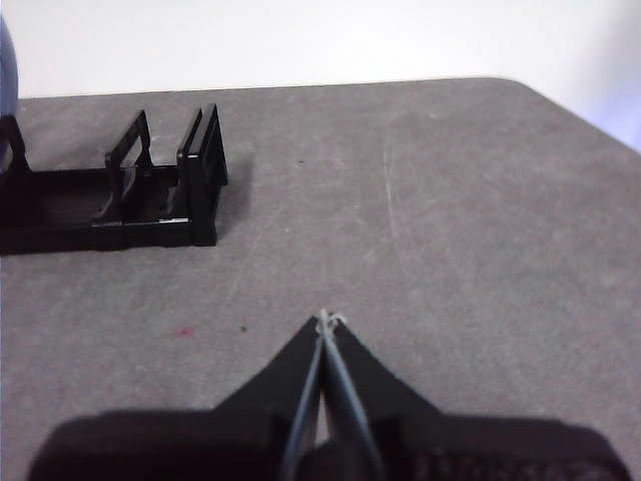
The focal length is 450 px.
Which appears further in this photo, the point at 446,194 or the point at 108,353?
the point at 446,194

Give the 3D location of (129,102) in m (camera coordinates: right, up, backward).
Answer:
(-0.287, 0.197, -0.654)

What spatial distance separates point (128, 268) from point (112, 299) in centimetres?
3.5

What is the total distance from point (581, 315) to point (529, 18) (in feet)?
1.85

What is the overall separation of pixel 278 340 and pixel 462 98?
1.684ft

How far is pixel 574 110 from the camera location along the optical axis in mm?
771

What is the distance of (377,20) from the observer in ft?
2.18

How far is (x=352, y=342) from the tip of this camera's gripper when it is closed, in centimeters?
2.4

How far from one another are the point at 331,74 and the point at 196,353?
54.6 cm

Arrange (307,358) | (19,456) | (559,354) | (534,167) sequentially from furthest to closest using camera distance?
(534,167)
(559,354)
(19,456)
(307,358)

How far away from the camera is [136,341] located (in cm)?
27.8

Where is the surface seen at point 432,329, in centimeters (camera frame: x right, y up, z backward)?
(6.5, -5.7, -28.4)

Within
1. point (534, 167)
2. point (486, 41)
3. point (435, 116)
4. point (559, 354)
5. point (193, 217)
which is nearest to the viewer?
point (559, 354)

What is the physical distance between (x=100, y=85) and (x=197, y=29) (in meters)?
0.17

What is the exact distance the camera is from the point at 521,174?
0.45 meters

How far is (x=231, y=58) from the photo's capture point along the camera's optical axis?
0.67 meters

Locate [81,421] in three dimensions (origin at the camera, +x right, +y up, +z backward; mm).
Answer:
(-30, -23, -56)

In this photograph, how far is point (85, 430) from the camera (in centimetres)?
5.4

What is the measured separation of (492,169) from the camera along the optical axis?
1.525 ft

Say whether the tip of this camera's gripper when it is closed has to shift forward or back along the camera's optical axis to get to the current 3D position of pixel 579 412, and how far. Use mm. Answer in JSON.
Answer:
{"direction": "forward", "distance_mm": 102}

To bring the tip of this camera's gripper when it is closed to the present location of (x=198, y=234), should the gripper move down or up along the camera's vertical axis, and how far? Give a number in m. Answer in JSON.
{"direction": "up", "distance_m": 0.029}

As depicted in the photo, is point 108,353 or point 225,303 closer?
point 108,353

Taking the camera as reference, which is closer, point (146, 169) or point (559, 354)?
point (559, 354)

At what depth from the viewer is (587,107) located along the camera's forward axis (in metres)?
0.77

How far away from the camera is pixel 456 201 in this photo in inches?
16.22

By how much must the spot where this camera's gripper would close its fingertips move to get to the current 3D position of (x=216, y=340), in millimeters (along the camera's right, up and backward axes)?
(-69, -36, -145)

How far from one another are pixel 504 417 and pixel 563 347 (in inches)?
2.66
